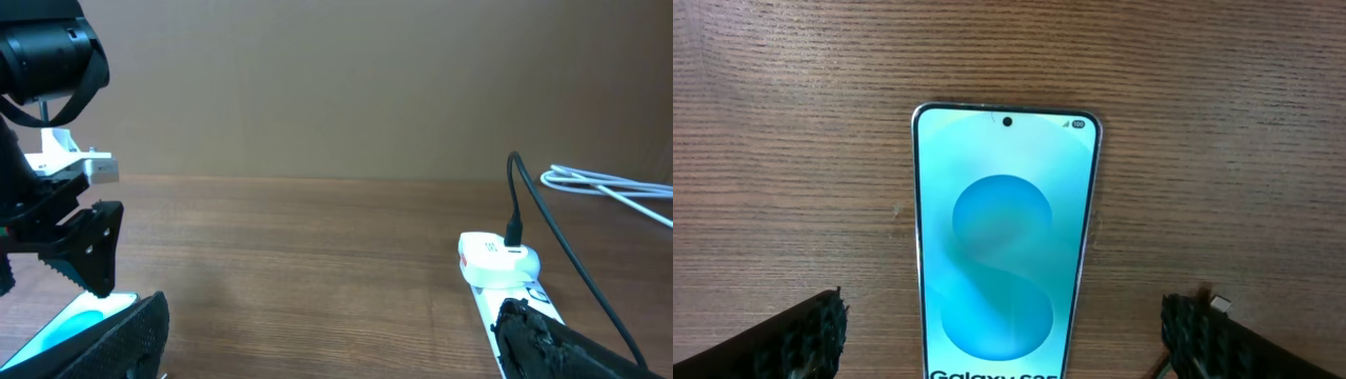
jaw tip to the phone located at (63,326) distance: 35.3 cm
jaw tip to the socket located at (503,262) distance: 29.0 cm
